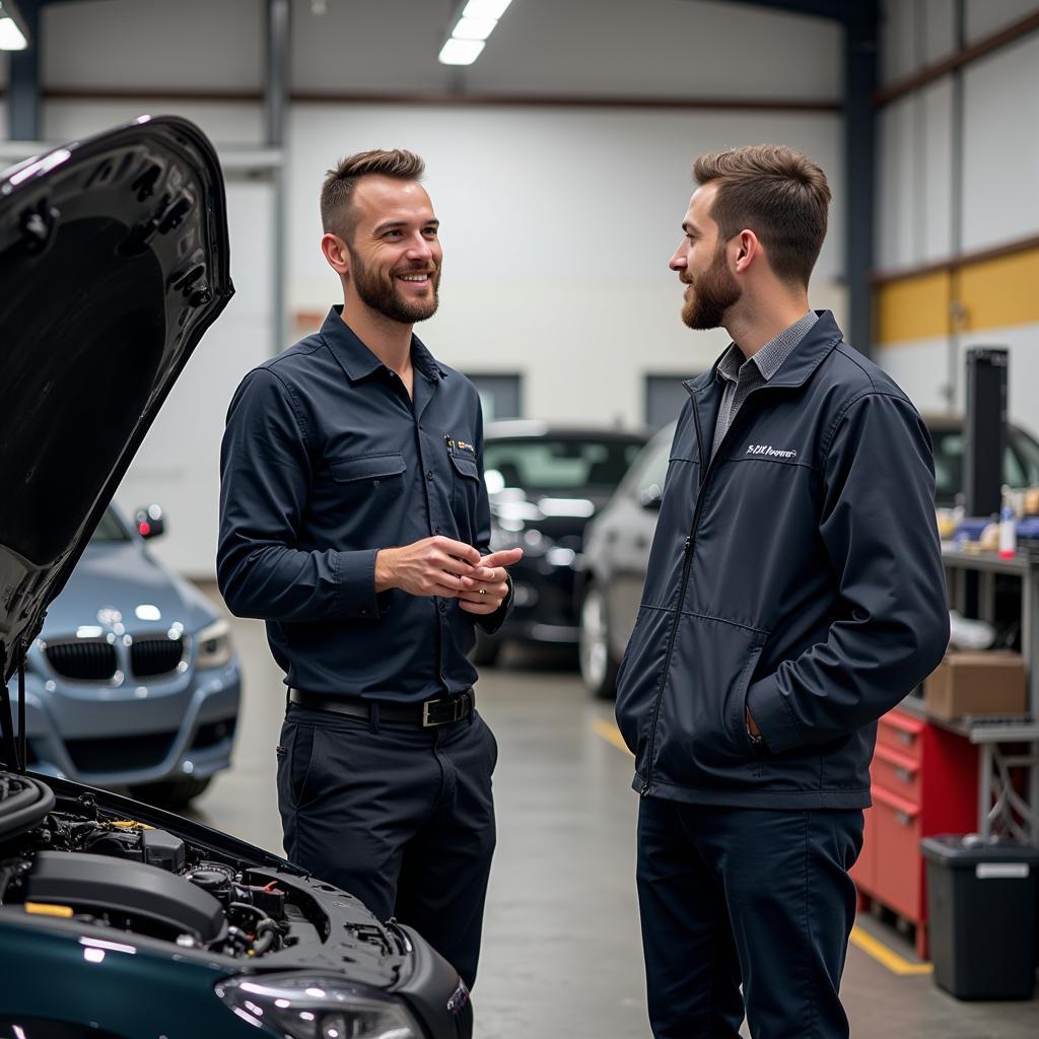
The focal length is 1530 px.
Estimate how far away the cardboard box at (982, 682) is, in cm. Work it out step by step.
Opposite edges: (923, 688), (1027, 687)
Actual size ≈ 28.7 cm
Apparent size = √((1027 - 923)² + (688 - 687)²) = 104 px
Distance from the camera = focal length · actual size / apparent size = 1530 · 28.7 / 104 = 422.2 cm
